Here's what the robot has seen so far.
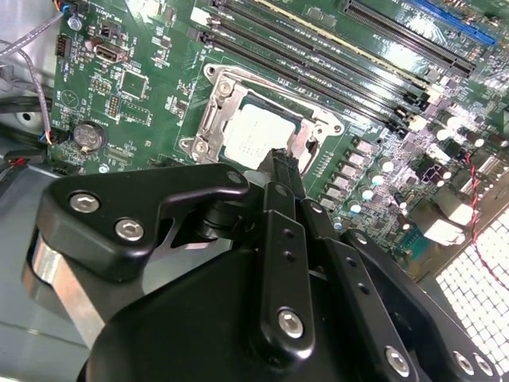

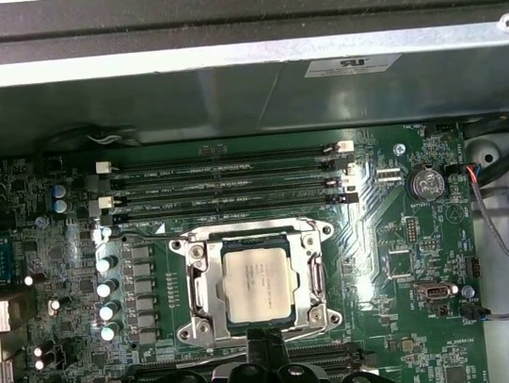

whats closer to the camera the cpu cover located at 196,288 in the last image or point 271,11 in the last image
point 271,11 in the last image
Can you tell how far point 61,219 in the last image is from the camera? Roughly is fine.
roughly 22 centimetres
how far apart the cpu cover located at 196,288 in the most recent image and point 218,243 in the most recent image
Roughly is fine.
roughly 3 centimetres
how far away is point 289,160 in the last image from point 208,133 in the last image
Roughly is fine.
roughly 5 centimetres
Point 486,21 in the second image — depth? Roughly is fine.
roughly 9 centimetres
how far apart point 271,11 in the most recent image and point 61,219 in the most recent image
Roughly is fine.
roughly 20 centimetres
